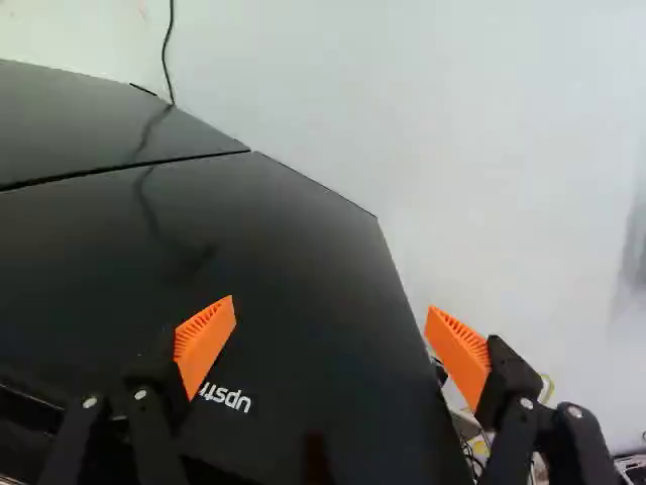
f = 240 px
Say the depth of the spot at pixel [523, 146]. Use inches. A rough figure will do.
~30 in
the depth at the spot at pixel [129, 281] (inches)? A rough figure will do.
~7 in
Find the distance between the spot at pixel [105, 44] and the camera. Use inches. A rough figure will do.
~27 in
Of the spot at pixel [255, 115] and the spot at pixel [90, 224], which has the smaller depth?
The spot at pixel [90, 224]
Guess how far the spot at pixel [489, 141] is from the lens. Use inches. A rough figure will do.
~30 in
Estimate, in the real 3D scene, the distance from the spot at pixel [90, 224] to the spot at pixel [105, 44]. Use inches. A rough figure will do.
~36 in
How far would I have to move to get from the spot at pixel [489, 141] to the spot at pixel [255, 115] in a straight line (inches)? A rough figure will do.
~29 in
